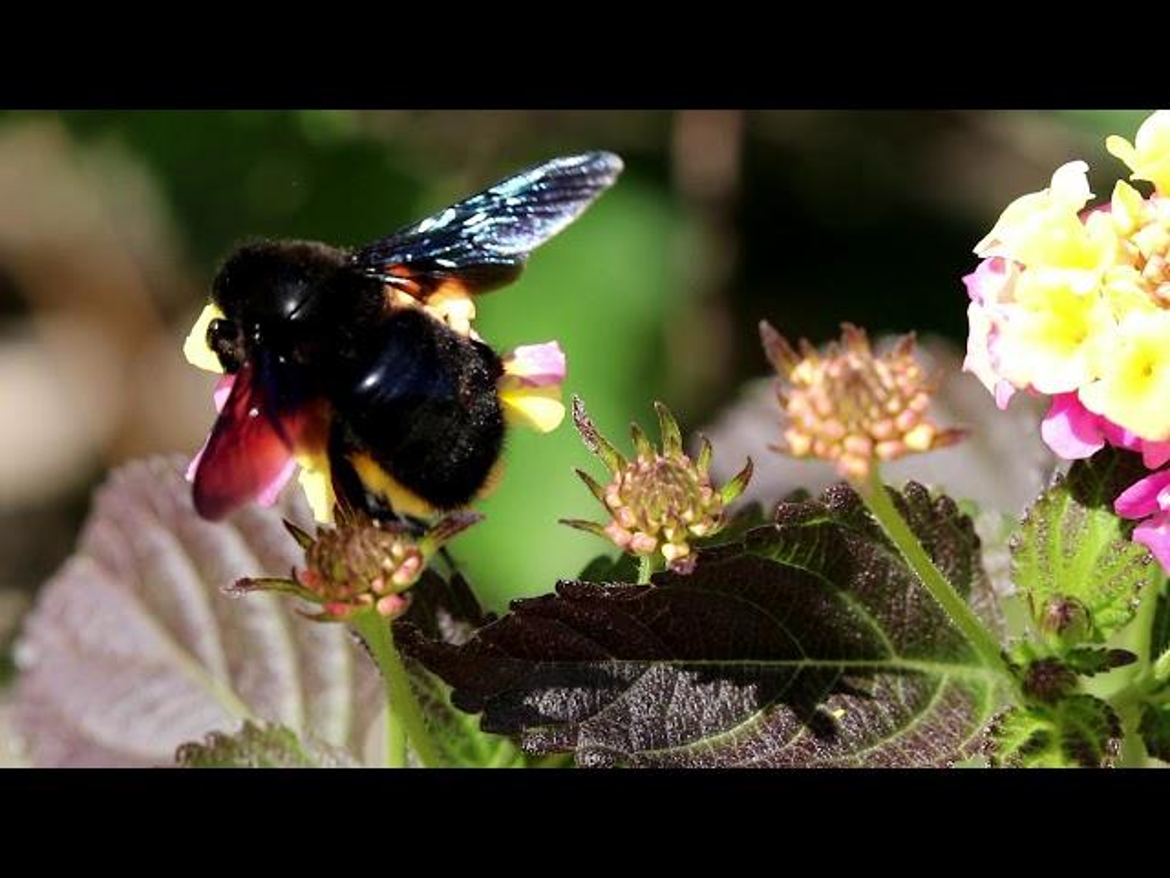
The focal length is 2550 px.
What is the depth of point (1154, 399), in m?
0.157
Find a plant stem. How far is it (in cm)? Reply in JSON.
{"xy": [933, 577], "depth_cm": 16.3}
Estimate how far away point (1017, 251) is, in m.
0.166
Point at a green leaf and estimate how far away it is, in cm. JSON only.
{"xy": [743, 655], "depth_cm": 17.1}
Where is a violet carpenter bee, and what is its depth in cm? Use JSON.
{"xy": [381, 353], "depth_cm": 17.9}
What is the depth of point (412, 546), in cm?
16.6
